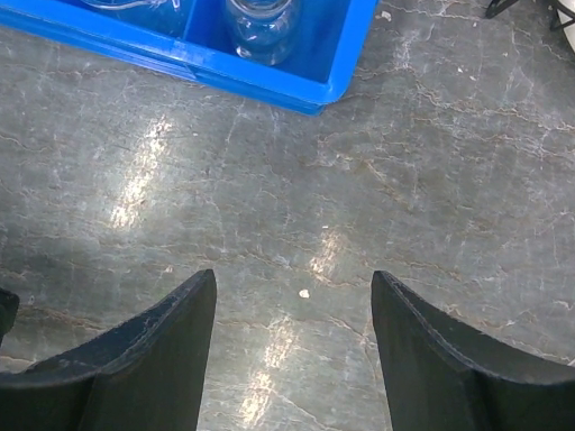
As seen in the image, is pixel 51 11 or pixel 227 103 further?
pixel 227 103

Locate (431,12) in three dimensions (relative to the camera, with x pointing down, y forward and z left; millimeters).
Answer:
(-141, 302, -100)

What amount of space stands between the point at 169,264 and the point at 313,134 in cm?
13.8

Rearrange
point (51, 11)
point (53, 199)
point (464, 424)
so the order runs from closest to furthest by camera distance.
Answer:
point (464, 424), point (51, 11), point (53, 199)

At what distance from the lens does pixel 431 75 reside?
0.306 metres

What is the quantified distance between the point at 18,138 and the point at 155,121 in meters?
0.094

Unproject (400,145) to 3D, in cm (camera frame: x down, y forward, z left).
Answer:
(-5.0, 31.0, -8.0)

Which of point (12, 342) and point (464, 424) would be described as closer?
point (464, 424)

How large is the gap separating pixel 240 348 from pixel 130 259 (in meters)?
0.101

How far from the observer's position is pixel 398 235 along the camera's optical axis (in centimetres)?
31.5

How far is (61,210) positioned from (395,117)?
0.243m

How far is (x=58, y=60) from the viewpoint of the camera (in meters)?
0.300

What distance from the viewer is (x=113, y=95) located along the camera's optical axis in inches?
11.91

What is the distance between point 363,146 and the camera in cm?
30.9

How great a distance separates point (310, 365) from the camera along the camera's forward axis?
322 millimetres

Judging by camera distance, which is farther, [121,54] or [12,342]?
[12,342]

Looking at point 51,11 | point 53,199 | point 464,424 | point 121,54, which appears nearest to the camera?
point 464,424

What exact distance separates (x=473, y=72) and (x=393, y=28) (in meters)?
0.064

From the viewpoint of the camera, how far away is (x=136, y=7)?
23.7cm

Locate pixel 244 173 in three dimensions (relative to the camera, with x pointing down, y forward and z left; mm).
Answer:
(-29, 309, 30)

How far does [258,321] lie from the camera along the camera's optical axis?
31.9cm

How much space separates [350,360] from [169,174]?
18.8 cm

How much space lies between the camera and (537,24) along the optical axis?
0.998ft
